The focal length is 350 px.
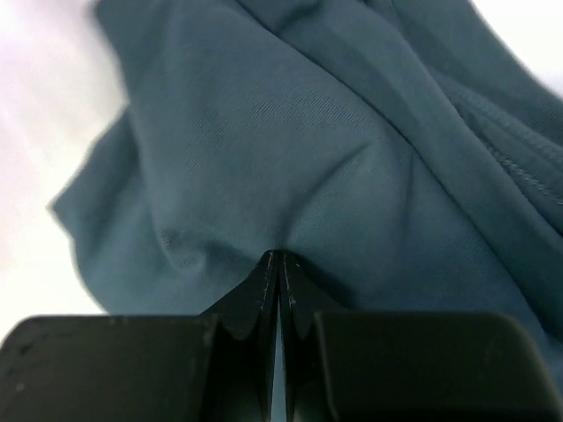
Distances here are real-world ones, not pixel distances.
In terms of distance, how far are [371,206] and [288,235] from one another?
3.1 centimetres

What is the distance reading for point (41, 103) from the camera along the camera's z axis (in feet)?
0.779

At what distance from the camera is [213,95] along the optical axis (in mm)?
124

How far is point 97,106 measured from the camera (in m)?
0.212

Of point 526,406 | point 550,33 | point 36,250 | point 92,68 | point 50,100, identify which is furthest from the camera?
point 36,250

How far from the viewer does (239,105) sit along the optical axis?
12.2cm

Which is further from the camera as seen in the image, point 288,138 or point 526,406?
point 288,138

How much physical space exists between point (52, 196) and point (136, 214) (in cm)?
15.0

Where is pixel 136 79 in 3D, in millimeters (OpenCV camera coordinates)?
(-58, -53, 139)

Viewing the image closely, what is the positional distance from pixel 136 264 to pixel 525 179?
15.1 centimetres

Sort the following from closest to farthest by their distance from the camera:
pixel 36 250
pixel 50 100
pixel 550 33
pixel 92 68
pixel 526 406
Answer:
pixel 526 406 → pixel 550 33 → pixel 92 68 → pixel 50 100 → pixel 36 250

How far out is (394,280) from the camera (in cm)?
12.1

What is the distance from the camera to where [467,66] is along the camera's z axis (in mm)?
121

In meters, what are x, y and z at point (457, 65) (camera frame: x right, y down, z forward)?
(0.062, -0.051, 0.122)

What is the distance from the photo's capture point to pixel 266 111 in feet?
0.395

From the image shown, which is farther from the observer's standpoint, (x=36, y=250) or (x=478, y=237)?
(x=36, y=250)

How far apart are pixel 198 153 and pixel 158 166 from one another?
0.061 feet

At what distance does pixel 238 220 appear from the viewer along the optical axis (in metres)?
0.128

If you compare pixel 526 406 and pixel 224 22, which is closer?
pixel 526 406

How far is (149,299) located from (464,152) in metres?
0.135

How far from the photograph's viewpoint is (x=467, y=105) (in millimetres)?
119

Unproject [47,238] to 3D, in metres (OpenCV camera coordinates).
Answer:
(-0.183, 0.021, 0.268)
